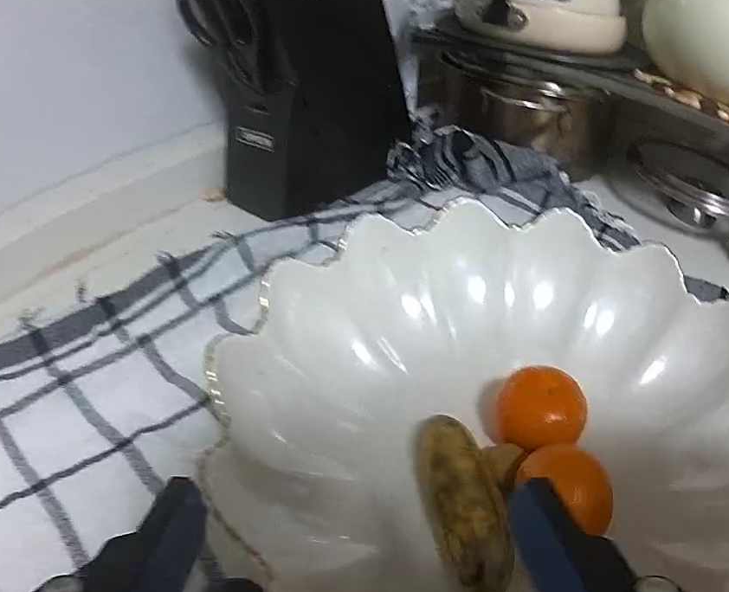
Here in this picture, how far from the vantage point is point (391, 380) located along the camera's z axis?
0.283 metres

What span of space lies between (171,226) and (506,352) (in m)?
0.293

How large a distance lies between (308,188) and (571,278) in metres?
0.216

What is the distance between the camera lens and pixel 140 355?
306 mm

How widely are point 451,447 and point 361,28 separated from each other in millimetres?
315

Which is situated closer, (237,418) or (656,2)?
(237,418)

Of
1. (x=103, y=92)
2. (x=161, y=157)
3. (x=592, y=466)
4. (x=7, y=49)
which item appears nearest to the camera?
(x=592, y=466)

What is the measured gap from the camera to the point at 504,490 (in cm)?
21.5

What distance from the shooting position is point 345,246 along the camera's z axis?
11.35 inches

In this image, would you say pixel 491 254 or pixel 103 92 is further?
pixel 103 92

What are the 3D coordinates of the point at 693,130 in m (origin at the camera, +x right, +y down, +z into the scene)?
(0.384, -0.204, 0.519)

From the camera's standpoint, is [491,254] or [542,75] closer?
[491,254]

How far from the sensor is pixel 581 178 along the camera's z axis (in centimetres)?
50.9

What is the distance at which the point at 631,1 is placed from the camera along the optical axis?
19.37 inches

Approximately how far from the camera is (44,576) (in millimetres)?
192

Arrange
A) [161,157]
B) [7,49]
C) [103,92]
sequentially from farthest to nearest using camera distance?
1. [161,157]
2. [103,92]
3. [7,49]

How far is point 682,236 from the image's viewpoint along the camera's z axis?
0.447 metres

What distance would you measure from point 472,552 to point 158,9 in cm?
43.0

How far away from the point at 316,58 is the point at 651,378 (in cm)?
30.8

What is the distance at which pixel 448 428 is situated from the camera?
230 mm

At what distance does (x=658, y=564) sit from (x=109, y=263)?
0.417 metres

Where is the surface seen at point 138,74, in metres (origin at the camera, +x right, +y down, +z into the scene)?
(-0.182, -0.184, 0.382)

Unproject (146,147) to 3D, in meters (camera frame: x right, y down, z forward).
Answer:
(-0.186, -0.131, 0.422)
